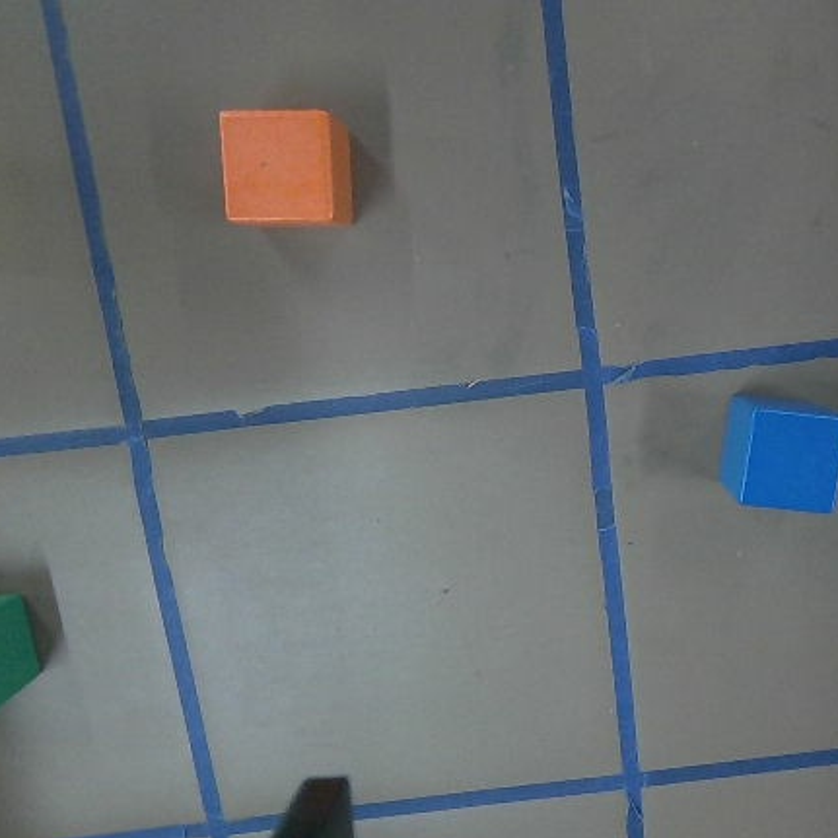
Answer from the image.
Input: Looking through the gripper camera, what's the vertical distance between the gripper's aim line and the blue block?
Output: Up by 3.5 cm.
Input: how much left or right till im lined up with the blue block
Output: Right by 10.2 cm.
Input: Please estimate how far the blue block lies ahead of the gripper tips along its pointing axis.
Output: 29.3 cm.
